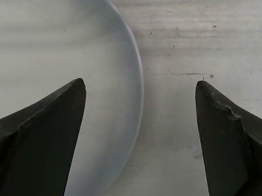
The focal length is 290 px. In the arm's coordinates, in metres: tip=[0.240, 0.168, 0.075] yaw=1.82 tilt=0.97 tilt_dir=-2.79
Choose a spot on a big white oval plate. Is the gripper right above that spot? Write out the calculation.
Big white oval plate: pixel (3, 36)
Spot straight below the gripper: (155, 85)
Gap right in the image ≈ -0.118 m
Gap up in the image ≈ 0.035 m
Image right, in the arm's axes = (cos(yaw), sin(yaw)) = (cos(1.82), sin(1.82)) = (-0.247, 0.969)
Image up, in the arm's axes = (-sin(yaw), cos(yaw)) = (-0.969, -0.247)
Move = gap right × image right + gap up × image up = -0.118 × (-0.247, 0.969) + 0.035 × (-0.969, -0.247) = (-0.005, -0.123) m
Goal = tip + move = (0.240, 0.168) + (-0.005, -0.123) = (0.235, 0.045) m
Distance to move = √((-0.005)² + (-0.123)²) = 0.123 m
Lined up (within 0.02 m)? 0.123 ≥ 0.02, so no
